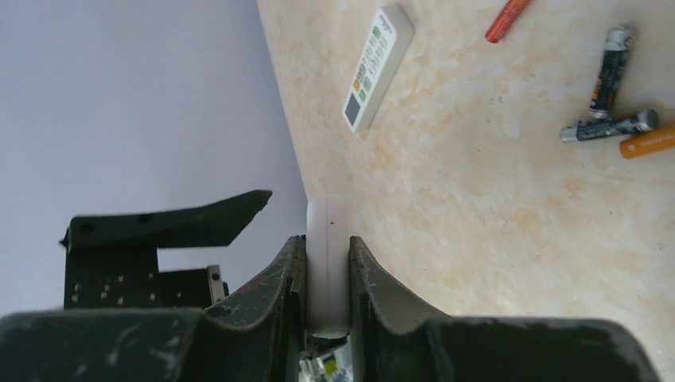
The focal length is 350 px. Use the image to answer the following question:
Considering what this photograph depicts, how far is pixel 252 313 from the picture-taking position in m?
0.068

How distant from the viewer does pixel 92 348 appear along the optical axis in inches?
1.22

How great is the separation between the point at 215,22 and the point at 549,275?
71.6cm

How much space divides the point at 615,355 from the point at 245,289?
75mm

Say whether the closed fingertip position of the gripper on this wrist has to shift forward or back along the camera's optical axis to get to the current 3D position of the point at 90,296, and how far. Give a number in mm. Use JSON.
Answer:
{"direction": "forward", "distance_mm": 48}

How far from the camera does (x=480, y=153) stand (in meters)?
0.267

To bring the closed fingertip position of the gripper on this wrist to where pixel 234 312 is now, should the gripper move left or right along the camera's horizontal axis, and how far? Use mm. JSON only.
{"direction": "left", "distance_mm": 17}

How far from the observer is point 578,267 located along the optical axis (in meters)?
0.221

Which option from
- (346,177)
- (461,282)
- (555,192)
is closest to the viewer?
(555,192)

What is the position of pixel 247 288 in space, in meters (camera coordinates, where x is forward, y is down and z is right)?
(0.087, 0.024, -0.023)

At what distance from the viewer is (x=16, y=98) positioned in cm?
58.1

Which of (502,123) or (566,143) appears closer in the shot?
(566,143)

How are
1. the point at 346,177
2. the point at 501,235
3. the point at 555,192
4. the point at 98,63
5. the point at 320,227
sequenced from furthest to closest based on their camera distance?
1. the point at 98,63
2. the point at 346,177
3. the point at 501,235
4. the point at 555,192
5. the point at 320,227

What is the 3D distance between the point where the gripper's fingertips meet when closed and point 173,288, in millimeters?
135

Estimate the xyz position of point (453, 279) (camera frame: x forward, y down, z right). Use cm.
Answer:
(35.3, 8.9, 11.9)

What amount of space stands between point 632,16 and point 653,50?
0.019 metres

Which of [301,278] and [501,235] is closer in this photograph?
[301,278]

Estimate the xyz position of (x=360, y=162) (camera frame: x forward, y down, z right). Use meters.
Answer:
(0.464, -0.041, 0.030)

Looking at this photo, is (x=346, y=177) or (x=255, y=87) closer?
(x=346, y=177)

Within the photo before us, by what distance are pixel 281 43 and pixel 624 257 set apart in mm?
568

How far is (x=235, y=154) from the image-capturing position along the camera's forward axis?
74.4 cm

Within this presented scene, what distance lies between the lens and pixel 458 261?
0.335 m

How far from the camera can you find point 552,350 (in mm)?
31

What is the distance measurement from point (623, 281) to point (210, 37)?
74.1cm

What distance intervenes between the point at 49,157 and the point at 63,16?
0.808ft

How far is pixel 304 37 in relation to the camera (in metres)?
0.502

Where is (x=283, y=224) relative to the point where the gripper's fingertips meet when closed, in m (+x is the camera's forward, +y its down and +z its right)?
(0.667, 0.054, -0.123)
